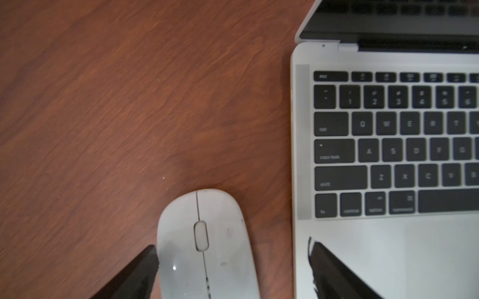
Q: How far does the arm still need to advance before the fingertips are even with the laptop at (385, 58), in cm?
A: roughly 8.2 cm
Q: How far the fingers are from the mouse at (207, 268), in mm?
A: roughly 23 mm
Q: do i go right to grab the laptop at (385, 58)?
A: yes
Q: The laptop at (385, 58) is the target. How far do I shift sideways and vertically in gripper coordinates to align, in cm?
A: right: 11.3 cm, up: 9.1 cm
